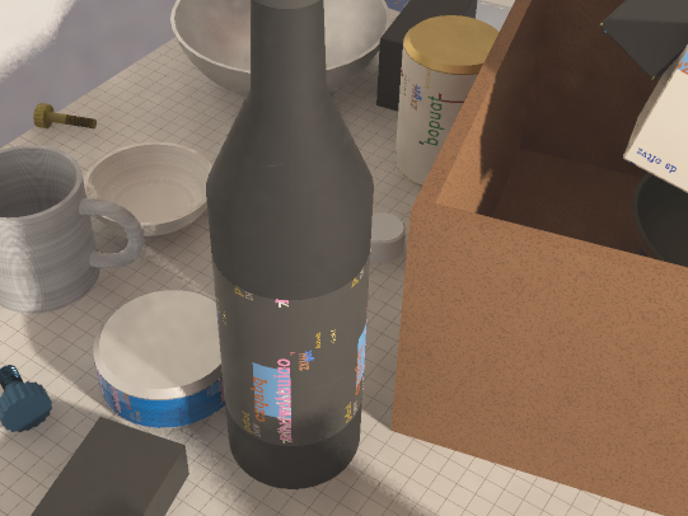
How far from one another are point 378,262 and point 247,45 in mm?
286

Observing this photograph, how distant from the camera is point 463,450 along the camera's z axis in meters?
0.573

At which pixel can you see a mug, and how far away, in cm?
(42, 243), 60.9 cm

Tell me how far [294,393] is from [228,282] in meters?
0.072

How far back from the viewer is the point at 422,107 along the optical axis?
696mm

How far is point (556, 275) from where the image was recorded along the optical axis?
0.461 metres

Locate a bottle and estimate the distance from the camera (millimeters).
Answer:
(290, 237), 426 millimeters

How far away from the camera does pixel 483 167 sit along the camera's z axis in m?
0.604

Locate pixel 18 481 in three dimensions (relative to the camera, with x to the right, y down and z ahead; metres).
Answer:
(-0.178, 0.122, 0.555)

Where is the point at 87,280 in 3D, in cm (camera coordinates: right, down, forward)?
(-16.7, 1.4, 65.4)

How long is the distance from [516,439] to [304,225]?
20.2 centimetres

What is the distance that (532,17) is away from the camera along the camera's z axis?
0.640 meters

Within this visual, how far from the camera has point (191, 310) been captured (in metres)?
0.602

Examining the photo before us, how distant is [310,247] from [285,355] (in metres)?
0.070

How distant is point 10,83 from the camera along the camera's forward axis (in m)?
0.914

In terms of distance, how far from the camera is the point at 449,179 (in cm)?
49.4
